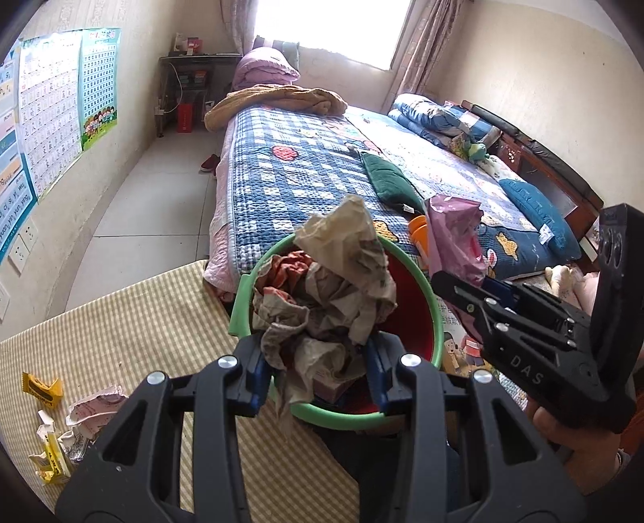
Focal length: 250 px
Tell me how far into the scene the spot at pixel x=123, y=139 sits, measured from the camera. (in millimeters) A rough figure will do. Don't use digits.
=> one thousand twenty-nine millimetres
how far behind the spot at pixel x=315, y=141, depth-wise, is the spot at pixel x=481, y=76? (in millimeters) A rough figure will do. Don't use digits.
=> nine hundred three millimetres
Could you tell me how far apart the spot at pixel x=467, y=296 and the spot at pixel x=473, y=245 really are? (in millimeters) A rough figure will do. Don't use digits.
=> fifty-two millimetres
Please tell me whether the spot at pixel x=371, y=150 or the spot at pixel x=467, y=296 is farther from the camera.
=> the spot at pixel x=371, y=150
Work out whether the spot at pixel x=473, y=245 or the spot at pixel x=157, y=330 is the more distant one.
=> the spot at pixel x=157, y=330
